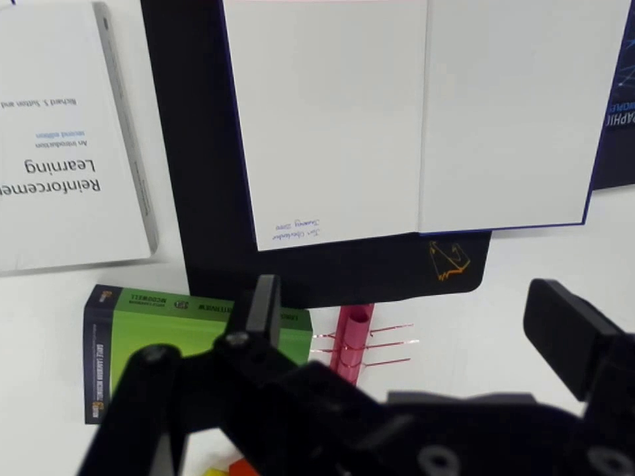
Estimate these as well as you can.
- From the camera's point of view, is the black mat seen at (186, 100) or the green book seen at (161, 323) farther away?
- the green book
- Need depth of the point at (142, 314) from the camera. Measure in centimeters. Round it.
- approx. 50 centimetres
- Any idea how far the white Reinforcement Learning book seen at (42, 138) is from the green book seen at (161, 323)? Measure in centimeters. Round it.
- approx. 22 centimetres
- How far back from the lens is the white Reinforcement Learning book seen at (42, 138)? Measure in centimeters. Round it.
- approx. 40 centimetres
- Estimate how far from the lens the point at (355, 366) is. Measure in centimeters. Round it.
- approx. 60 centimetres
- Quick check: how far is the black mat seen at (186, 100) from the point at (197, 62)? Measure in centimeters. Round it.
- approx. 4 centimetres
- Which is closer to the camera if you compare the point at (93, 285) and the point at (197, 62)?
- the point at (197, 62)
